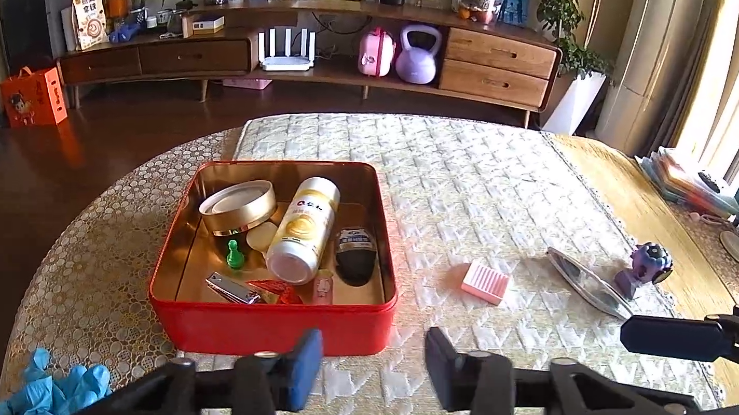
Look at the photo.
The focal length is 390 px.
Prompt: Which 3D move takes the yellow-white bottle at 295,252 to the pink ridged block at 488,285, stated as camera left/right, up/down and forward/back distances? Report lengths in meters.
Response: right: 0.170, down: 0.033 and forward: 0.056

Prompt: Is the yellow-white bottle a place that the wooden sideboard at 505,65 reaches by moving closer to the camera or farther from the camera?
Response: closer

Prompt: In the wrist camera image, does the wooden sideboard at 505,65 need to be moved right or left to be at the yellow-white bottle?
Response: left

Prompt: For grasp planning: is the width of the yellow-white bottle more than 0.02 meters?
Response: yes

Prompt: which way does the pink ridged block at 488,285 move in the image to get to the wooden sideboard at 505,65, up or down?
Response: up

